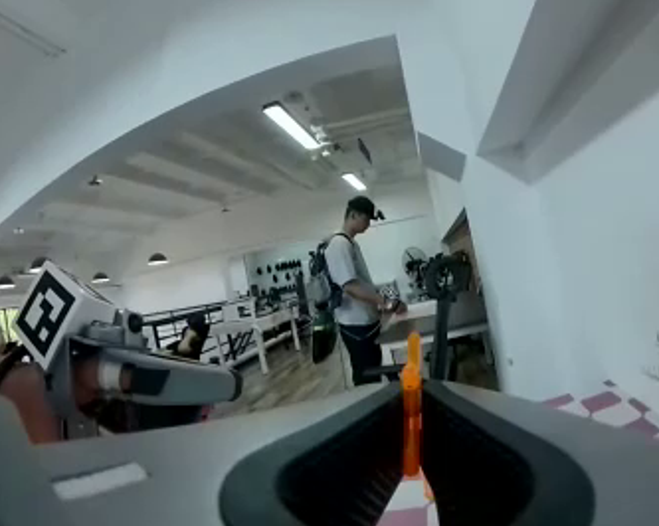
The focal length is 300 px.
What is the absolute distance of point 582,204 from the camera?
0.52 m

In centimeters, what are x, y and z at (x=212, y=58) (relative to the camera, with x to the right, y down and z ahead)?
(-67.1, -103.3, 141.1)

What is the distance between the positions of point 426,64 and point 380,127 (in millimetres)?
2650

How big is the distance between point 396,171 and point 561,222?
4299 millimetres

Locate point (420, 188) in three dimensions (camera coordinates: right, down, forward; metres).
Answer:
(1.427, -1.203, 4.576)

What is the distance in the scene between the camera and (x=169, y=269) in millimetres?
5552

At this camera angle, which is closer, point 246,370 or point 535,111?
point 535,111

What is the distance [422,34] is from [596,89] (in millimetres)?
863

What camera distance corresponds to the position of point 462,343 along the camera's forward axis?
10.494 ft

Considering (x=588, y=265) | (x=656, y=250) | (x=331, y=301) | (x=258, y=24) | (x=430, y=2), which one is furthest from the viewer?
(x=331, y=301)

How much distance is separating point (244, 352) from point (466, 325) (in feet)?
14.69

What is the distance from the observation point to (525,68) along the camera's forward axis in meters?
0.41

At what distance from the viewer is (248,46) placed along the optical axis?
52.61 inches

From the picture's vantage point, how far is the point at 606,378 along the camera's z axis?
521 mm

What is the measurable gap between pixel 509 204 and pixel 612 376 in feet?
2.02

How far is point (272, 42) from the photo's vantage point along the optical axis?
50.80 inches

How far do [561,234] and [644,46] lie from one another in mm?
570

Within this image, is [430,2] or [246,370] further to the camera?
[246,370]

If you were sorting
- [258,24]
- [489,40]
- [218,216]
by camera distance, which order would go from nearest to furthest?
[489,40] → [258,24] → [218,216]

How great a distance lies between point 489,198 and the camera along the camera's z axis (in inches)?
34.72

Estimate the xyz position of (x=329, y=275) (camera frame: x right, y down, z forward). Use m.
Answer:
(-0.003, 0.094, 2.227)

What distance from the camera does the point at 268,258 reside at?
16.822 feet

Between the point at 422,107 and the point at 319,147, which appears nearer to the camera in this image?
the point at 422,107
